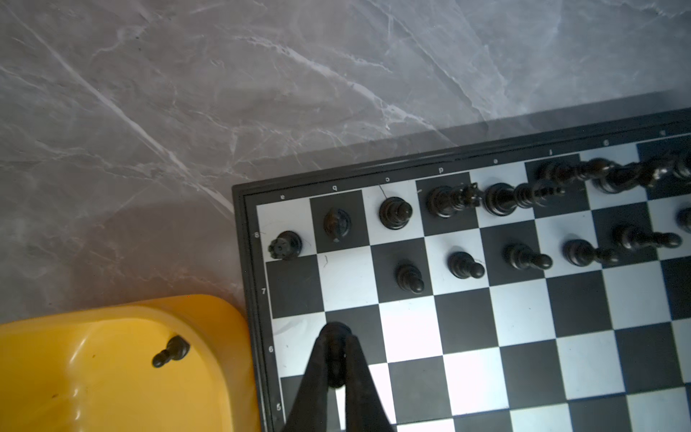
Moving the yellow tray at pixel [94, 373] over to the black pawn at pixel [337, 370] requires a horizontal shift in the frame to the right.
Camera depth of the black pawn at pixel [337, 370] relative to the yellow tray at pixel [94, 373]: closer.
Gripper direction (vertical, image) to get away from the yellow tray at pixel [94, 373]: up.
